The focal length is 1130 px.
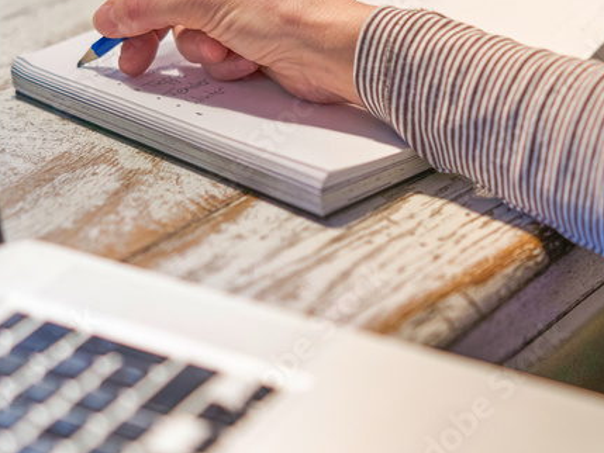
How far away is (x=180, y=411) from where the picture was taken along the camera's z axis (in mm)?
498

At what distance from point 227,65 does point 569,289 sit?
267 mm

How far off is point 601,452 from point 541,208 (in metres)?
0.16

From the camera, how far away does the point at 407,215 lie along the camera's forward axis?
634mm

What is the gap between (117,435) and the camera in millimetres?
486

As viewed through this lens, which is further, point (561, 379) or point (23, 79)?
point (561, 379)

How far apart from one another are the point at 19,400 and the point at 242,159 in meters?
0.21

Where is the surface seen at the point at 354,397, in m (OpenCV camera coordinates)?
(0.02, 0.08, 0.52)

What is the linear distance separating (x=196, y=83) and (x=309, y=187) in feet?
0.50

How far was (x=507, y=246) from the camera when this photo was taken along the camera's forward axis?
61 cm

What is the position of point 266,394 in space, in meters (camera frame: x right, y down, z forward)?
(-0.02, 0.08, 0.51)

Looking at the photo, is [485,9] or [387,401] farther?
[485,9]

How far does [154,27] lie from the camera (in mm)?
722

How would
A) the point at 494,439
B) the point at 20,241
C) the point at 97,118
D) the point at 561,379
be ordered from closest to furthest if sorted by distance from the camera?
1. the point at 494,439
2. the point at 20,241
3. the point at 97,118
4. the point at 561,379

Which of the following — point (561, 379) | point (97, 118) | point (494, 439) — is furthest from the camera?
point (561, 379)

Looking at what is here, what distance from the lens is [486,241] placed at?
2.00 feet

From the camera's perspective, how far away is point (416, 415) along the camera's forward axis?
0.51 m

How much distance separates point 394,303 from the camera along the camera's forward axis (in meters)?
0.56

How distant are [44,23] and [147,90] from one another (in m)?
0.18

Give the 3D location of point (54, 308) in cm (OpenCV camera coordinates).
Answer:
(-12, 4, 55)

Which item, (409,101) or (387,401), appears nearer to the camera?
(387,401)

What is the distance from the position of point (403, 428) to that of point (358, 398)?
1.0 inches

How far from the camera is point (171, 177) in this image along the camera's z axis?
68 cm
